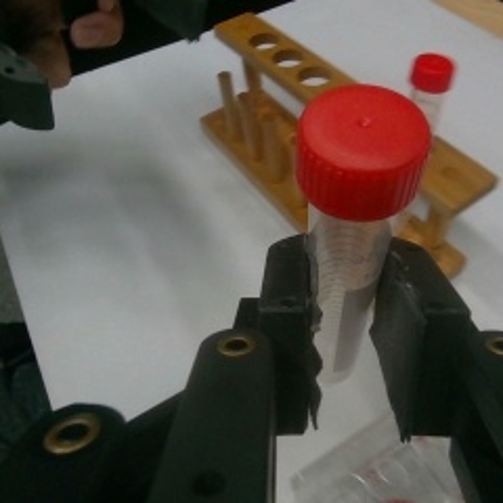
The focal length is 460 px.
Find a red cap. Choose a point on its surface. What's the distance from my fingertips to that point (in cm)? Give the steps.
Where the fingertips would meet: pixel (335, 277), depth ≈ 11.2 cm
Red cap: pixel (434, 68), depth ≈ 21.6 cm
Ahead = object depth − fingertip depth = 21.6 − 11.2 = 10.4 cm
Right of the fingertips ≈ 5.6 cm
Down from the fingertips ≈ -9.4 cm
Total distance = √(ahead² + right² + down²) = √(10.4² + 5.6² + (-9.4)²) = 15.1 cm
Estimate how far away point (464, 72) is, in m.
0.439
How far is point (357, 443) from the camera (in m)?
0.174
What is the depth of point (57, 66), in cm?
23.6
